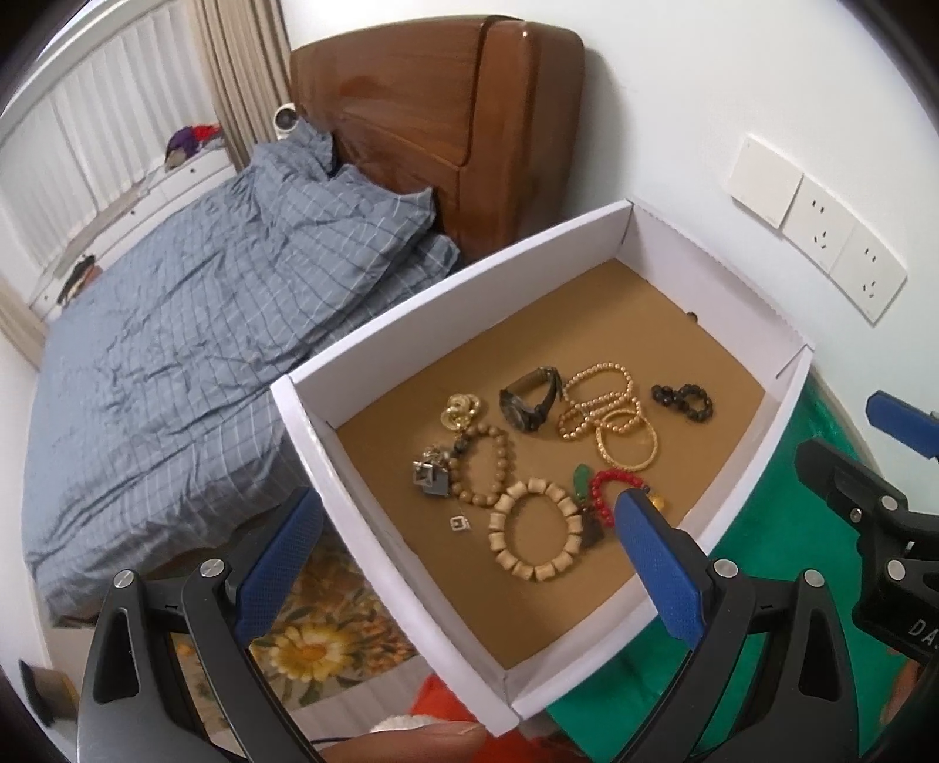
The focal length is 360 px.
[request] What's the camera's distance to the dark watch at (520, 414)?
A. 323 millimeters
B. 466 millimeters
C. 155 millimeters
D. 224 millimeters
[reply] A
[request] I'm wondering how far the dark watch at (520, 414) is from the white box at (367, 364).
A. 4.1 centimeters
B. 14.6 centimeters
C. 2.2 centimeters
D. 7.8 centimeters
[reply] B
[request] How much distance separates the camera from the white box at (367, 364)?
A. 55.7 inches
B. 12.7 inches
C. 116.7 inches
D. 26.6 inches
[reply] B
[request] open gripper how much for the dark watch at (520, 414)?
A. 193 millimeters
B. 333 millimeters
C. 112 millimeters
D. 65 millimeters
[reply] D
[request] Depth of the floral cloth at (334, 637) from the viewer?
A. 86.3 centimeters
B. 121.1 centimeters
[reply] A
